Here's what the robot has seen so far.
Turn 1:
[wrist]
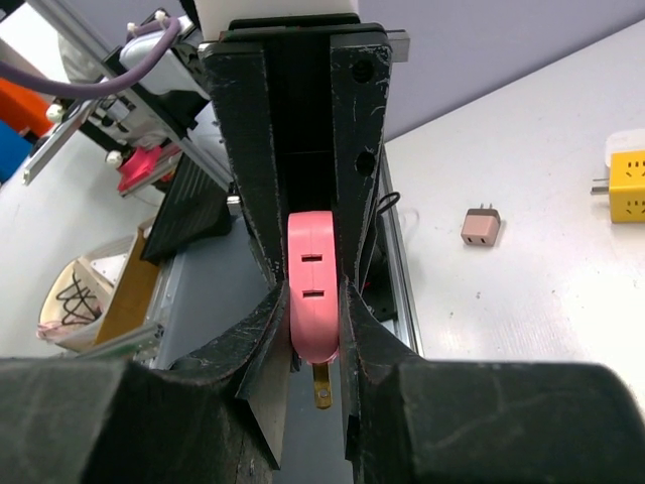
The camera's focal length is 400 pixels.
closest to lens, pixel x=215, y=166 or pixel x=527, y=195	pixel x=527, y=195
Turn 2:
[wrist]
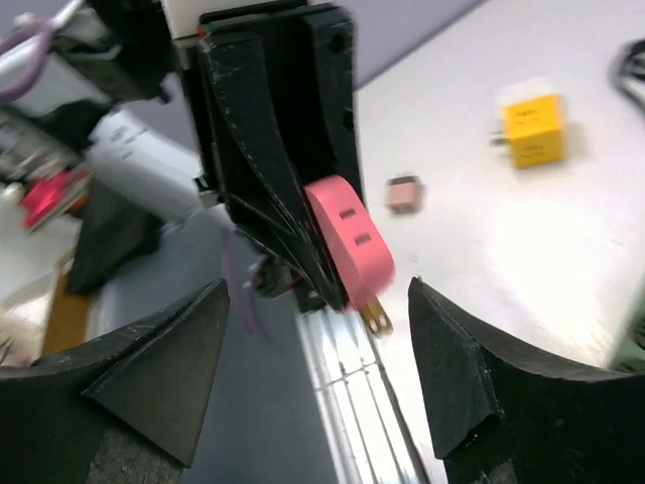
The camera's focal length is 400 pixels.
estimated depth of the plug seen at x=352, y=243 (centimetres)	16
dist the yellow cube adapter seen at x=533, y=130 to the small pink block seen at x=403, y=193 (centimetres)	18
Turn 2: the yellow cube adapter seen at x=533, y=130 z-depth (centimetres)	45
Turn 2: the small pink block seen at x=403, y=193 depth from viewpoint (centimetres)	55
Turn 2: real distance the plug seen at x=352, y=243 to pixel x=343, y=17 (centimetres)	9
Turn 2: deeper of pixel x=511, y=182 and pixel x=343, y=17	pixel x=511, y=182
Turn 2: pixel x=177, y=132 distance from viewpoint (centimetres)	74
